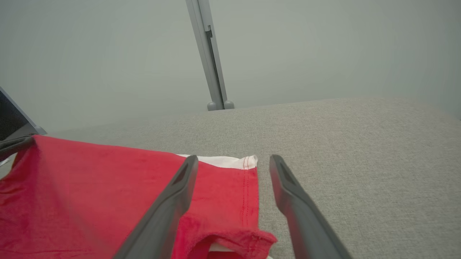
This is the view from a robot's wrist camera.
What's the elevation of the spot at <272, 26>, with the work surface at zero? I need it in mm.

125 mm

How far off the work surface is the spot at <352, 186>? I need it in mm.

0 mm

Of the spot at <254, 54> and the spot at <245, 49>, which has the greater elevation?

The spot at <245, 49>

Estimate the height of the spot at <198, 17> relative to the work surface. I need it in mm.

179 mm

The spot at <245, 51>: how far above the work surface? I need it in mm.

62 mm

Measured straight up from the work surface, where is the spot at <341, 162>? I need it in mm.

0 mm

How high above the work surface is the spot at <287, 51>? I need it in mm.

47 mm

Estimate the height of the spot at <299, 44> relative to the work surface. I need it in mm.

64 mm

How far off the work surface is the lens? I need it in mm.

172 mm

